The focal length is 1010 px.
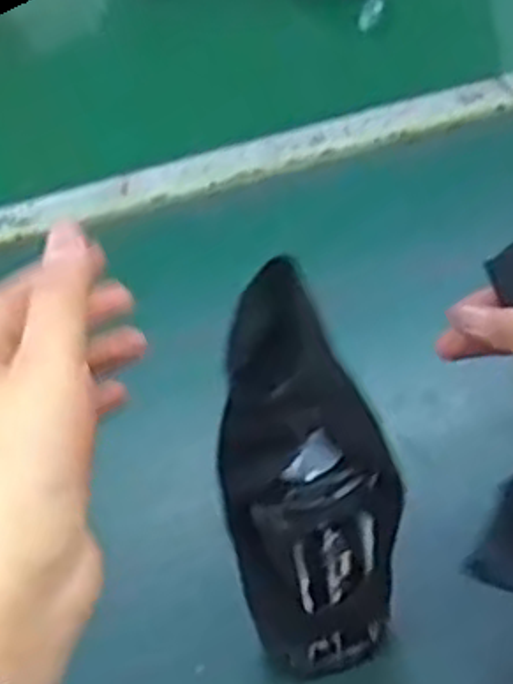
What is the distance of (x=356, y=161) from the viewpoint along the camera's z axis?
2.523 ft

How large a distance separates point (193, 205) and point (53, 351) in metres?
0.457

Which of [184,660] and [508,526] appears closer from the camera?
[508,526]

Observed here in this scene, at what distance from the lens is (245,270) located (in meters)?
0.759

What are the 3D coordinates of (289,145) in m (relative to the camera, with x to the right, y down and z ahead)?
(0.026, -0.150, 0.796)

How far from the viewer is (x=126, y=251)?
29.71 inches

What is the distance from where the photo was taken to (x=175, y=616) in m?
0.486

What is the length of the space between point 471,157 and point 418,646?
446 millimetres

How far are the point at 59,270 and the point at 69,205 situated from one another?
44.0 cm

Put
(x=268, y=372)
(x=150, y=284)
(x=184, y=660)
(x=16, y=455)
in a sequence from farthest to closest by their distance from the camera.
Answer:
(x=150, y=284), (x=184, y=660), (x=268, y=372), (x=16, y=455)

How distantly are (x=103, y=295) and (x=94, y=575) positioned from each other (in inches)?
5.20

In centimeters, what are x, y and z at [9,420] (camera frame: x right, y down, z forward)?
(-7.4, 2.4, 30.8)

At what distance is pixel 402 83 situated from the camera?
1.624 metres

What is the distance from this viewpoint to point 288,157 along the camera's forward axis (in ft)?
2.568

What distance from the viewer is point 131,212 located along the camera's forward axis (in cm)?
76.3

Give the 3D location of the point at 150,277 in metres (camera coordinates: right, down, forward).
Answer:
(-0.077, -0.047, 0.756)

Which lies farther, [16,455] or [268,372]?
[268,372]

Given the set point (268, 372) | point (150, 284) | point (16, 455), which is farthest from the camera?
point (150, 284)

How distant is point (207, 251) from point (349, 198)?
114 millimetres

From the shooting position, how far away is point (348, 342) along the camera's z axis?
2.523ft

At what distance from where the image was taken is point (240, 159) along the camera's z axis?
0.785 metres

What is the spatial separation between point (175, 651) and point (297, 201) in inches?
15.30

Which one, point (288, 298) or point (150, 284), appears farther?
point (150, 284)
